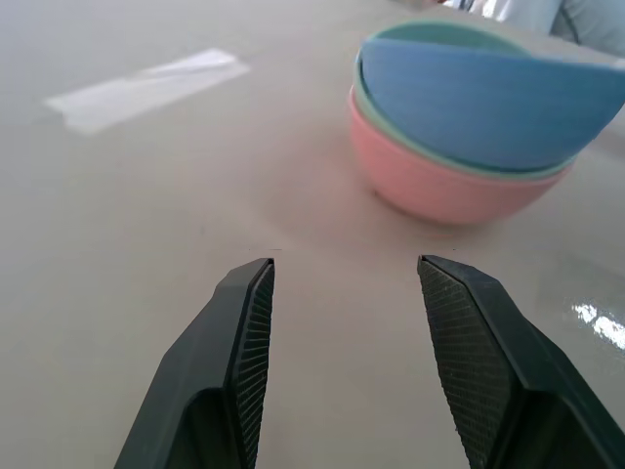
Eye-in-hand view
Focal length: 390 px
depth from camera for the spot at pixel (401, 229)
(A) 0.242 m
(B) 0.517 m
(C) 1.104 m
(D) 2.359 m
A
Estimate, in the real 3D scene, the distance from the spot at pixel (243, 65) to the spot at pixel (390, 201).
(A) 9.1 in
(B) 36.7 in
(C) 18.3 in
A
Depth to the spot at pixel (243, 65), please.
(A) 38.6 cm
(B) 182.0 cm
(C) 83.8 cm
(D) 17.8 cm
A
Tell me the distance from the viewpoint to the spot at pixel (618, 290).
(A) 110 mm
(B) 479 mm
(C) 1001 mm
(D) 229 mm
D
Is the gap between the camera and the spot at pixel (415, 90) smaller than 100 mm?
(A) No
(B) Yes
A
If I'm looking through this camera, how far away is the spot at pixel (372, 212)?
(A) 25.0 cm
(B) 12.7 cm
A
